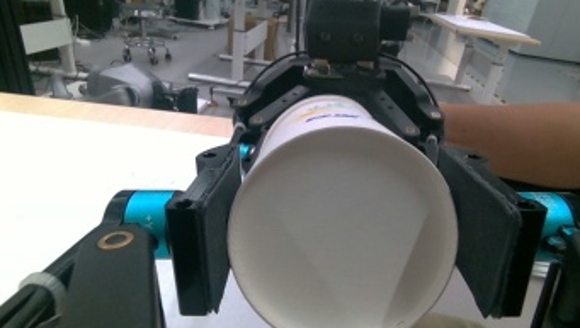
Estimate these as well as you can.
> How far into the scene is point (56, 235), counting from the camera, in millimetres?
The camera is 313 mm from point (56, 235).
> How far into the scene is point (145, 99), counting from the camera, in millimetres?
The camera is 1855 mm from point (145, 99).
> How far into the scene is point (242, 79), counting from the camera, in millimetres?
The camera is 2760 mm from point (242, 79).
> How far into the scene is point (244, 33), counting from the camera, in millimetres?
The camera is 2554 mm from point (244, 33).
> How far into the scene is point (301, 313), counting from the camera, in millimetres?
The camera is 86 mm from point (301, 313).
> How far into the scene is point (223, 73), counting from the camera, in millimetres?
The camera is 2958 mm from point (223, 73).
